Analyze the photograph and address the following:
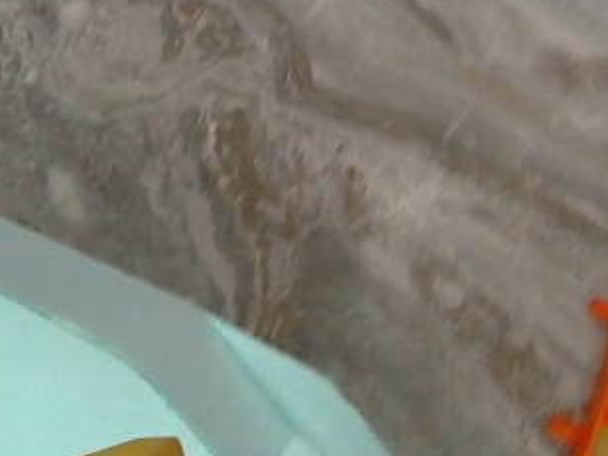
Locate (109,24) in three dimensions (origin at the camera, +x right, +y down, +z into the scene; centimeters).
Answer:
(-10.4, -11.0, 42.0)

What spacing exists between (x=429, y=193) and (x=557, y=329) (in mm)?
92

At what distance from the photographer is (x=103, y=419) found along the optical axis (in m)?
0.253

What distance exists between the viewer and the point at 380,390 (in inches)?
13.63

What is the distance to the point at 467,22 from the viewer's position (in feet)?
1.457

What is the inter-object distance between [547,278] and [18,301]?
263 mm

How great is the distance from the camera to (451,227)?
385 mm

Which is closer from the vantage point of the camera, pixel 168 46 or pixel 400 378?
pixel 400 378

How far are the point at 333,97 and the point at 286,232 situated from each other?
3.36 inches

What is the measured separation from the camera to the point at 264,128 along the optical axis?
15.75 inches

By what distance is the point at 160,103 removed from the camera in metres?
0.401

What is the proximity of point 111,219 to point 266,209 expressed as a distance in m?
0.073

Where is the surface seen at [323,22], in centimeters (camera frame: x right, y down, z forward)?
(1.2, -11.8, 43.4)

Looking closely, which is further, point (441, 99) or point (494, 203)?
point (441, 99)

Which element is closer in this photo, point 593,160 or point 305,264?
point 305,264

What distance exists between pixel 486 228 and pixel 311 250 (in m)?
0.090

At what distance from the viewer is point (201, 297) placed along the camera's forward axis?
358 millimetres

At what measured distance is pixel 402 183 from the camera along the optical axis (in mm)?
393

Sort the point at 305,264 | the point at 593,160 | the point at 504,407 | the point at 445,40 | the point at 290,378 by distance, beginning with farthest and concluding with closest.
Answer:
1. the point at 445,40
2. the point at 593,160
3. the point at 305,264
4. the point at 504,407
5. the point at 290,378

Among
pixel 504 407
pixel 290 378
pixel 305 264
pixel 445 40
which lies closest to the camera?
pixel 290 378

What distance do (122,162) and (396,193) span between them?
136 mm

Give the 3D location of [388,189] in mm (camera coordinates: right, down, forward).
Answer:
(44, -20, 391)

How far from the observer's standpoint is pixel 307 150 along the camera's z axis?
0.396 meters
